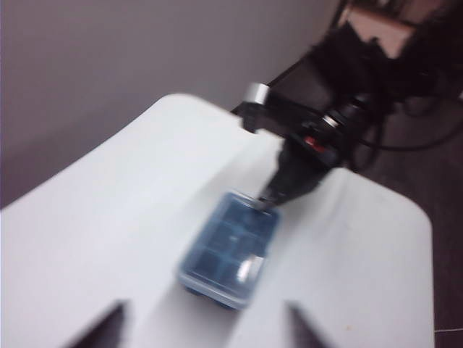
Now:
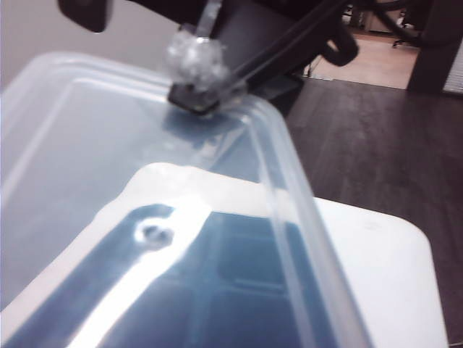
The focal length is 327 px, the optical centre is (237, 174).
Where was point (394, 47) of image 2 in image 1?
hidden
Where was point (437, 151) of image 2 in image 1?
[438, 156]
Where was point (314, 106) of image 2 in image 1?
hidden
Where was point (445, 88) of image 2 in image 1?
[462, 96]
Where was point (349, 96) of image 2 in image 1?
hidden
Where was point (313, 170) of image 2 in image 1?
hidden
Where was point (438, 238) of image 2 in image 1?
hidden
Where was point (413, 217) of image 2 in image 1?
hidden
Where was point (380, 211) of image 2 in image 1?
hidden
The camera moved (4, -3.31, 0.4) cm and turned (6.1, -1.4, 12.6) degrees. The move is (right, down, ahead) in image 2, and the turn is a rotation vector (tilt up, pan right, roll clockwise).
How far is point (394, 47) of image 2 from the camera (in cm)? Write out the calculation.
Same point in image 1: hidden, so can't triangulate
Estimated depth ≈ 393.9 cm
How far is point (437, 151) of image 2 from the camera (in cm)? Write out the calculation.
Same point in image 1: (438, 156)
Lens distortion: small
Corrected for the turn = (438, 156) rotated by (-6.1, 1.4, -12.6) degrees = (443, 146)
Shift in x = 443 - 437 = 6 px, too small to triangulate
Estimated depth ≈ 204.6 cm
